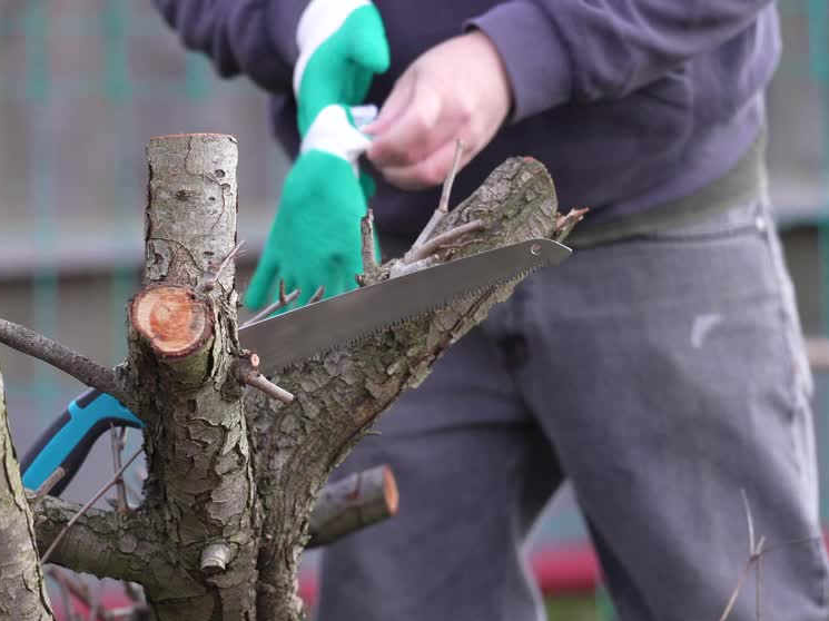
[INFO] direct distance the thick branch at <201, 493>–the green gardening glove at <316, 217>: 0.43 m
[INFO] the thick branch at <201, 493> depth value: 1.71 m
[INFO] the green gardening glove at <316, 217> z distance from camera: 2.06 m
